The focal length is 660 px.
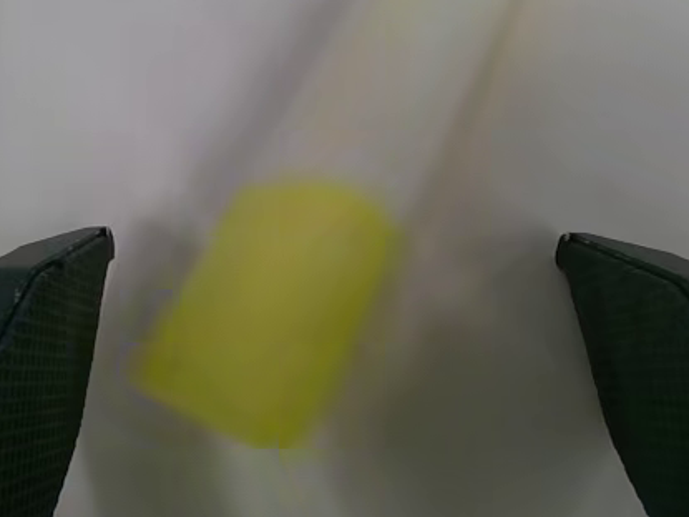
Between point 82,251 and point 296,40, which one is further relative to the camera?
point 296,40

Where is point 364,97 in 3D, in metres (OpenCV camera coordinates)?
(0.003, -0.028, 0.113)

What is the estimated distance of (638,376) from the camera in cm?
8.3

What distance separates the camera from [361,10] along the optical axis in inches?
4.86

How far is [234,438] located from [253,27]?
3.06 inches

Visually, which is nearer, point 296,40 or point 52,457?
point 52,457

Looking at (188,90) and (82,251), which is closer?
(82,251)

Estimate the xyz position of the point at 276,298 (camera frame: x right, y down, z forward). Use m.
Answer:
(-0.010, 0.006, 0.098)

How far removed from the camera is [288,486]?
0.300ft

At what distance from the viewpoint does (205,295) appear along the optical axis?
0.322 ft

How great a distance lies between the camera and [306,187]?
106 mm

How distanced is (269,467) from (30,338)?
0.039 m

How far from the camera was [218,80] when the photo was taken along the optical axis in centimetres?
11.9

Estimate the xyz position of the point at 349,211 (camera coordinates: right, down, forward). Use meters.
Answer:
(0.001, -0.007, 0.104)

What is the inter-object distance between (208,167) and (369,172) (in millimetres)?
27

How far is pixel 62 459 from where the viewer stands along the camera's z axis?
0.074 m

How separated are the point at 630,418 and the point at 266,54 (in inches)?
3.30

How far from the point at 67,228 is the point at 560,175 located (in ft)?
0.269

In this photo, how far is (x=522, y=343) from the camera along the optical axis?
0.334ft

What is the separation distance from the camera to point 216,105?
0.116 metres
